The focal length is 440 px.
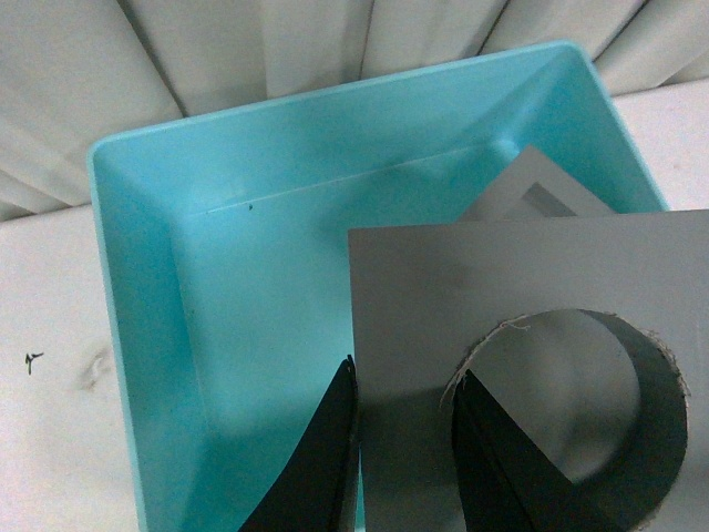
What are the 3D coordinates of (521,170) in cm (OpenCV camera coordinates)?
(10.6, -6.5, 27.8)

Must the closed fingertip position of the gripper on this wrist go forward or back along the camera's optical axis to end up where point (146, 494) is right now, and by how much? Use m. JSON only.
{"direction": "forward", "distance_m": 0.098}

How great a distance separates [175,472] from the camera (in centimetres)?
23.3

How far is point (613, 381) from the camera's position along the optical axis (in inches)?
4.22

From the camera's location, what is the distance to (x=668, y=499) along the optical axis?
3.71 inches

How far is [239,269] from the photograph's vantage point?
0.328m

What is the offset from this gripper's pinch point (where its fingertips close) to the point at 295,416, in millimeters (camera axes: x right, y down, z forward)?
(-49, 76, 198)

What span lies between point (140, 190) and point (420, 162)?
0.700ft

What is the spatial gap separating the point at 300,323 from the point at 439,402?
236mm

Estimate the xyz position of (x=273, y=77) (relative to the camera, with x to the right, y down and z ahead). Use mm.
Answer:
(-45, -109, 246)

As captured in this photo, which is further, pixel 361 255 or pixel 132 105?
pixel 132 105

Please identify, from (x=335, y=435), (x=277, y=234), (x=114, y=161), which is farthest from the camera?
(x=277, y=234)

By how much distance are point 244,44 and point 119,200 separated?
0.114 meters

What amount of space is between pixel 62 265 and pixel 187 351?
124mm

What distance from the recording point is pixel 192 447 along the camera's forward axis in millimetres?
262

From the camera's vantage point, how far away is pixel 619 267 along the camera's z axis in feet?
0.301

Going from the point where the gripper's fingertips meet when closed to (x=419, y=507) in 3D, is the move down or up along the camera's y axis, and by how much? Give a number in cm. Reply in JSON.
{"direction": "down", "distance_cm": 2.7}

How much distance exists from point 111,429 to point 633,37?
456mm

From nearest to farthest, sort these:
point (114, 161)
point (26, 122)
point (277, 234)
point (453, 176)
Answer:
1. point (26, 122)
2. point (114, 161)
3. point (277, 234)
4. point (453, 176)

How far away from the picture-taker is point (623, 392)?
0.107m

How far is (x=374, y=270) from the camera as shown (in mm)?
91

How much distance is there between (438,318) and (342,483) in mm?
37

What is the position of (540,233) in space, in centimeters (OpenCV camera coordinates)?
(3.9, -0.8, 9.2)

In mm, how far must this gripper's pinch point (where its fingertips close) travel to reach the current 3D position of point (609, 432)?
57

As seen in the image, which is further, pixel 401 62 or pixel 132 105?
pixel 401 62

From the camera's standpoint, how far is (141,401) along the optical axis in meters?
0.218

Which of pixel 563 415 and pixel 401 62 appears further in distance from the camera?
pixel 401 62
